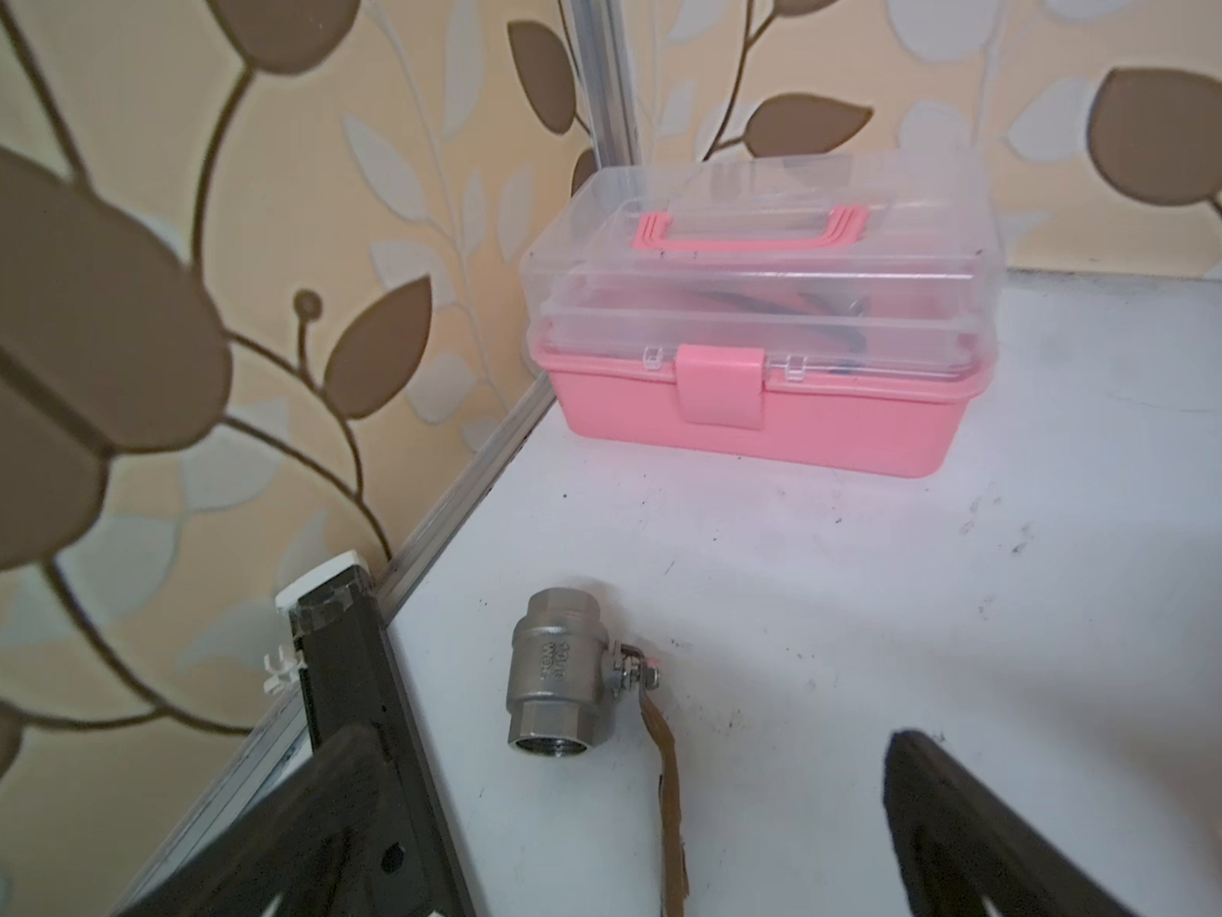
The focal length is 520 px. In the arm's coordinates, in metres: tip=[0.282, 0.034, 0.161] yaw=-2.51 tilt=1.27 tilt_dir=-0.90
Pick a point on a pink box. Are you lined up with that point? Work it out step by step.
Pink box: at (773, 320)
Going straight down, the gripper lands at: (685, 896)
Error right in the picture ≈ 0.067 m
Error up in the picture ≈ 0.209 m
Picture right, in the arm's axes = (cos(yaw), sin(yaw)) = (cos(-2.51), sin(-2.51)) = (-0.807, -0.590)
Picture up, in the arm's axes = (-sin(yaw), cos(yaw)) = (0.590, -0.807)
Move = error right × picture right + error up × picture up = 0.067 × (-0.807, -0.590) + 0.209 × (0.590, -0.807) = (0.069, -0.208) m
Target = tip + move = (0.282, 0.034) + (0.069, -0.208) = (0.351, -0.174) m
Length of the move = √(0.069² + (-0.208)²) = 0.219 m
Lined up (within 0.02 m)? 0.219 ≥ 0.02, so no
